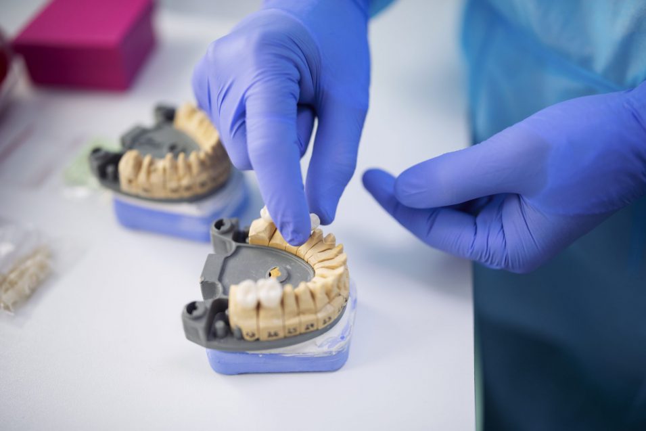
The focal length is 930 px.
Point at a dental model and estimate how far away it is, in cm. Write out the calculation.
Location: (167, 157)
Edge pixels: (94, 172), (222, 148)
Apparent size = √((222 − 94)² + (172 − 148)²) = 130 px
Real size ≈ 6.6 cm
Distance = focal length × real size ÷ apparent size = 930 × 6.6 ÷ 130 = 47.2 cm
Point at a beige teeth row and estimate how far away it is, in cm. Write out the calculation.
Location: (293, 300)
Edge pixels: (231, 327), (342, 251)
Apparent size = √((342 − 231)² + (327 − 251)²) = 135 px
Real size ≈ 5.8 cm
Distance = focal length × real size ÷ apparent size = 930 × 5.8 ÷ 135 = 40.0 cm
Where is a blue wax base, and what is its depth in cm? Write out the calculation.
Location: (297, 354)
Edge pixels: (213, 370), (351, 335)
Apparent size = √((351 − 213)² + (370 − 335)²) = 142 px
Real size ≈ 6.3 cm
Distance = focal length × real size ÷ apparent size = 930 × 6.3 ÷ 142 = 41.3 cm
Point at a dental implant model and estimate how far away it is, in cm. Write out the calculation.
Location: (272, 300)
Edge pixels: (189, 303), (354, 308)
Apparent size = √((354 − 189)² + (308 − 303)²) = 165 px
Real size ≈ 7.3 cm
Distance = focal length × real size ÷ apparent size = 930 × 7.3 ÷ 165 = 41.1 cm
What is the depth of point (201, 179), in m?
0.463
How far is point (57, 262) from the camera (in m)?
0.472
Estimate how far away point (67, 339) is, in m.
0.437
